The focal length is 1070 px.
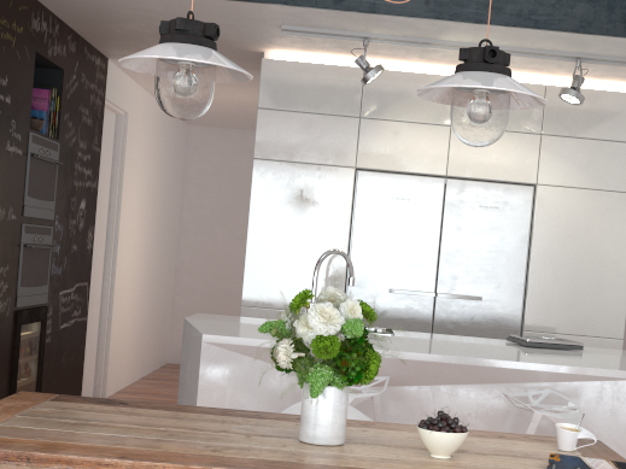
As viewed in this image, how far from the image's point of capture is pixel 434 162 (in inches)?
261

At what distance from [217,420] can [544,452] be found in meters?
0.99

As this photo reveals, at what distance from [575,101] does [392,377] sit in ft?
7.05

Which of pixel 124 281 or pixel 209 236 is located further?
pixel 209 236

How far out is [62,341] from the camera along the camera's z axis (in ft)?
23.0

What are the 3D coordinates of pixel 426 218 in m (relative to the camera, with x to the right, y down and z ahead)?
(0.71, -0.10, 6.63)

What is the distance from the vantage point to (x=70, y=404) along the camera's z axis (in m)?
3.33

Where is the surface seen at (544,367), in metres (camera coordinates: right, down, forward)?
(1.03, 0.59, 4.68)

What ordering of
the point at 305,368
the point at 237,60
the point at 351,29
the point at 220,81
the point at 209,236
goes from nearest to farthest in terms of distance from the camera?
the point at 305,368
the point at 220,81
the point at 351,29
the point at 237,60
the point at 209,236

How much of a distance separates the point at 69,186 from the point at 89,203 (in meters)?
0.56

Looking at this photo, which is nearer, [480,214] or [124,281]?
[480,214]

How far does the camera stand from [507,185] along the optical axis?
6622 millimetres

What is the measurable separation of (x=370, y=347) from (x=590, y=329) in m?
3.87

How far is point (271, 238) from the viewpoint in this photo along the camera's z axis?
666 cm

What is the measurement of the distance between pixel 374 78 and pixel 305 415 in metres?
3.39

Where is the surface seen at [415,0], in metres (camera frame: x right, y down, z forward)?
(0.52, -1.17, 5.43)

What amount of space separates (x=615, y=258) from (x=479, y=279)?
0.86 m

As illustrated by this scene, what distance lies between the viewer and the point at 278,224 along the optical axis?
6.66 metres

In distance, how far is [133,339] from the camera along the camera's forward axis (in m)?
9.36

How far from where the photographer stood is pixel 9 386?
5.96 metres

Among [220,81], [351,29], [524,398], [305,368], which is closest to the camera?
[305,368]

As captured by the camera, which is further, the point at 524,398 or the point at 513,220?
the point at 513,220

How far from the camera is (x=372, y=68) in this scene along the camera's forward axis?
5.96 m
